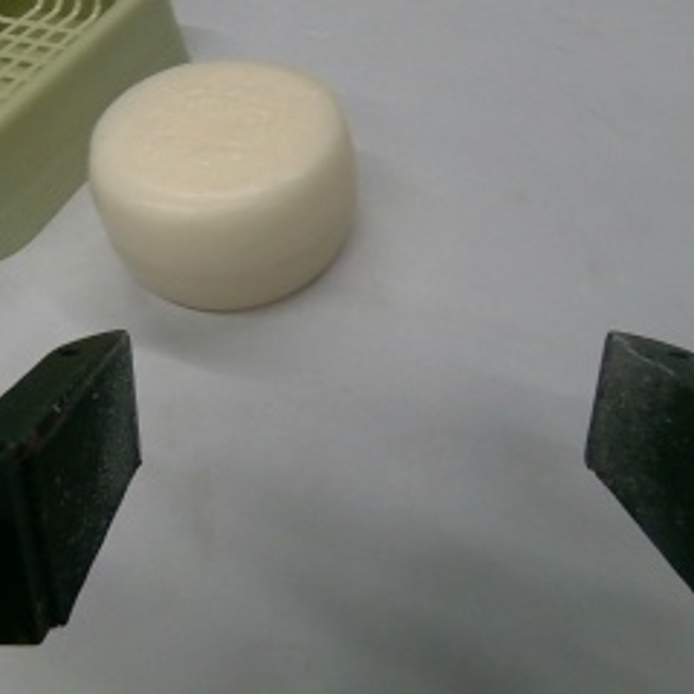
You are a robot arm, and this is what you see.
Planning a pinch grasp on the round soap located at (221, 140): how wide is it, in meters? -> It measures about 0.062 m.
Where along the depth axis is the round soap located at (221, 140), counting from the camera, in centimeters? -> About 14.6 cm from the camera.
